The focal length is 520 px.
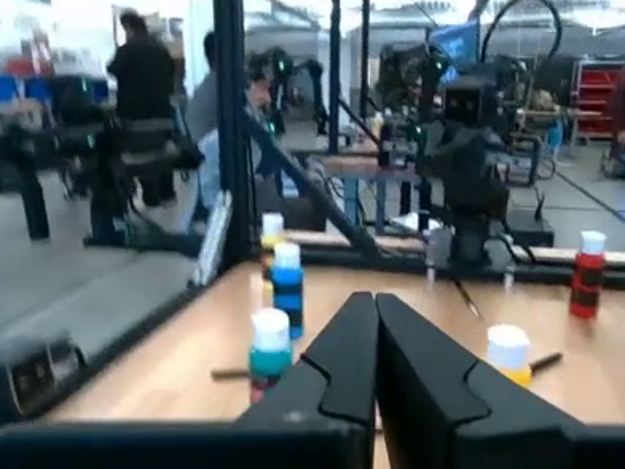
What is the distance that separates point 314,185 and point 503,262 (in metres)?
0.30

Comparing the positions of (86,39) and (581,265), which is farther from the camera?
(86,39)

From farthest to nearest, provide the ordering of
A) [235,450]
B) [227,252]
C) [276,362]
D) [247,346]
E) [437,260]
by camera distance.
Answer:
1. [227,252]
2. [437,260]
3. [247,346]
4. [276,362]
5. [235,450]

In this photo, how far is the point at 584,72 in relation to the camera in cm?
520.0

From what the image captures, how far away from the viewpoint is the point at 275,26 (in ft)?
15.46

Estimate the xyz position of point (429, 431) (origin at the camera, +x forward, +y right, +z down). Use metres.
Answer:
(0.068, 0.015, 0.026)

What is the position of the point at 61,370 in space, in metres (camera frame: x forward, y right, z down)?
(0.469, -0.224, 0.122)

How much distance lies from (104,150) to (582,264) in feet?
2.41

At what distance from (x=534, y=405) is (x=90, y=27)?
5.66 metres

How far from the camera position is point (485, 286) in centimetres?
71.7

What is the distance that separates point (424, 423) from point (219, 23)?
766 mm

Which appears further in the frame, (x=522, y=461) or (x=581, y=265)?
(x=581, y=265)

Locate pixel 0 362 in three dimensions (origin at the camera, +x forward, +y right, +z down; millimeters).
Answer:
(407, -241, 99)

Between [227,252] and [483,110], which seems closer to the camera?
[483,110]

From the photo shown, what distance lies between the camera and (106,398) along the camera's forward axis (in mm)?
463

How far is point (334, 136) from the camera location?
219.5 cm

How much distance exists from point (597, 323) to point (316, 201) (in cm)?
40.6

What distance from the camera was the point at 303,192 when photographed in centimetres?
78.2

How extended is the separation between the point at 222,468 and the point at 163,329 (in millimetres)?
596

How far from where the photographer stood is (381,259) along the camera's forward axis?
2.539ft

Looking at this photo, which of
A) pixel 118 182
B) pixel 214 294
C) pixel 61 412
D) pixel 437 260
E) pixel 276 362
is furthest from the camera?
pixel 118 182

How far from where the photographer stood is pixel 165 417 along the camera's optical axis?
435 millimetres

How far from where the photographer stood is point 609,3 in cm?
500.1
